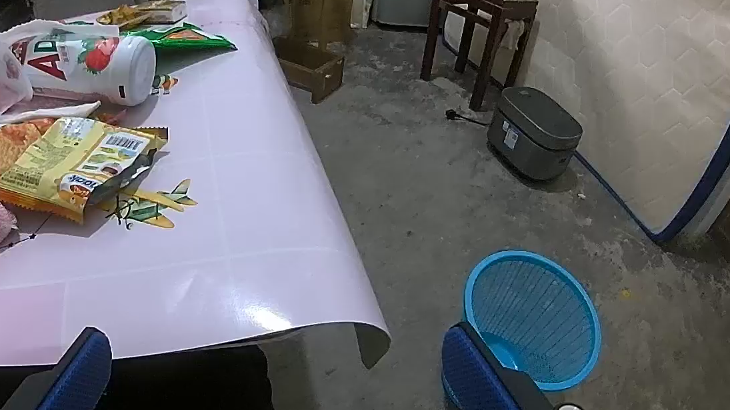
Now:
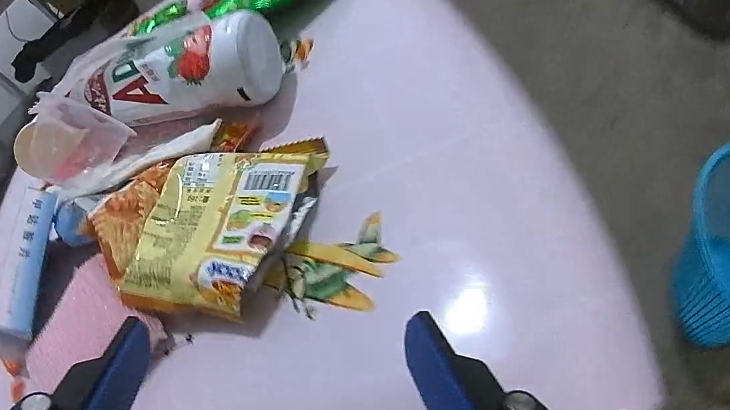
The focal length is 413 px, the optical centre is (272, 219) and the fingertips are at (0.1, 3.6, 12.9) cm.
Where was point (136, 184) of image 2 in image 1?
[26, 124]
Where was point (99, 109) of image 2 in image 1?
[15, 66]
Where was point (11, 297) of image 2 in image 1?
out of view
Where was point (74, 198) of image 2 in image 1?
out of view
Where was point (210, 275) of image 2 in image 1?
[70, 181]
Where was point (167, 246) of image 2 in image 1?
[40, 163]
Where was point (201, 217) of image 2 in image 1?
[70, 153]
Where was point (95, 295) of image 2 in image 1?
out of view
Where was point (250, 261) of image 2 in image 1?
[100, 179]
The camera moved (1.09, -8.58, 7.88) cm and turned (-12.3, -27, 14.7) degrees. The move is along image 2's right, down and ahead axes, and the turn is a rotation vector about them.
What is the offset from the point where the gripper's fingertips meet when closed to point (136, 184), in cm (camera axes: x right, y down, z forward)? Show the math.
Match in image 1: (26, 124)
Lens distortion: large, but it has little effect on this depth
Without the rotation = (26, 124) rotated by (12.3, 27, -14.7) degrees = (213, 84)
Disparity in y = 84 − 184 = -100 px
Pixels from centre = 84 − 219 = -135 px
Depth = (focal length × move down − pixels from centre × move ahead) / disparity = (413 × (-8.58) − (-135) × 7.88) / (-100) = (-3543.54 − (-1063.8)) / (-100) = -2479.74 / (-100) = 24.8 cm
Right of the camera ≈ -8.5 cm
Down from the camera ≈ -2.2 cm
From the fingertips = (right, down, depth) − fingertips = (-8.5, -2.2, 24.8) − (0.1, 3.6, 12.9) = (-8.6, -5.8, 11.9) cm
Between the fingers? no
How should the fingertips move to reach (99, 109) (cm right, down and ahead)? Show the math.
Match in image 1: (15, 66)
Lens distortion: too large to triangulate
Estimated depth ≈ 29.1 cm
Right of the camera ≈ -13.4 cm
Down from the camera ≈ -8.5 cm
From the fingertips = (right, down, depth) − fingertips = (-13.4, -8.5, 29.1) − (0.1, 3.6, 12.9) = (-13.5, -12.1, 16.2) cm
Between the fingers? no
